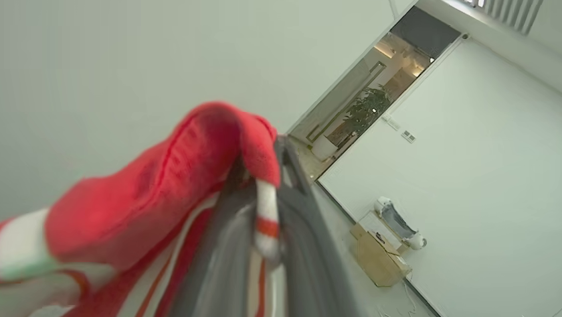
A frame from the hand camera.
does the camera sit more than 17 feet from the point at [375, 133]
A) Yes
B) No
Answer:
B)
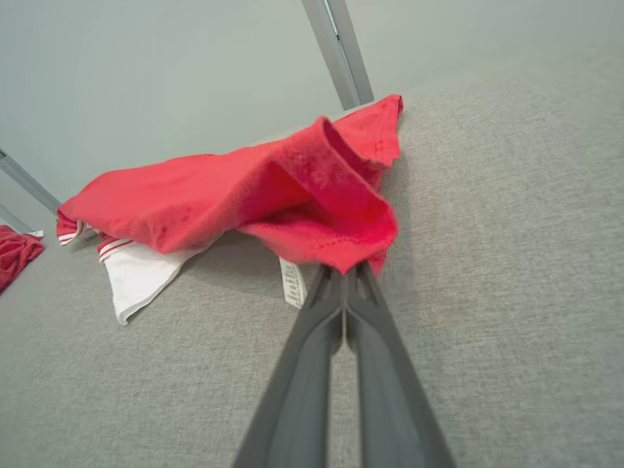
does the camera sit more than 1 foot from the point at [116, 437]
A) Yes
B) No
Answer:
B)
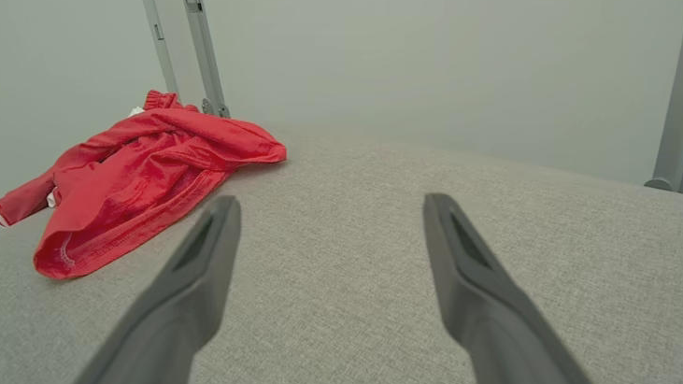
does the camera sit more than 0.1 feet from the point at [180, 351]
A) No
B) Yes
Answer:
B)
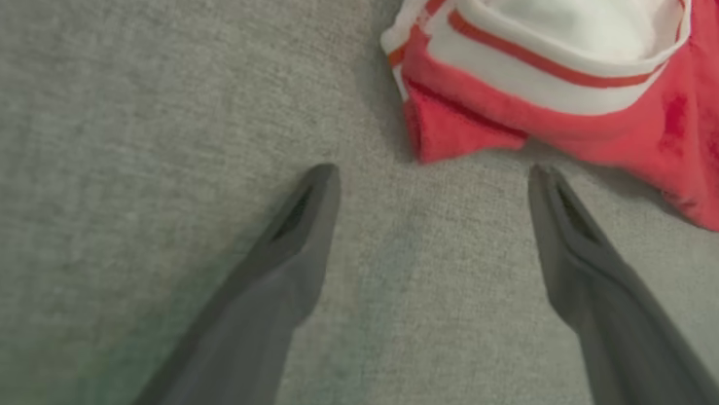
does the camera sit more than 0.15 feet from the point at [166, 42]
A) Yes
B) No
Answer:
A)
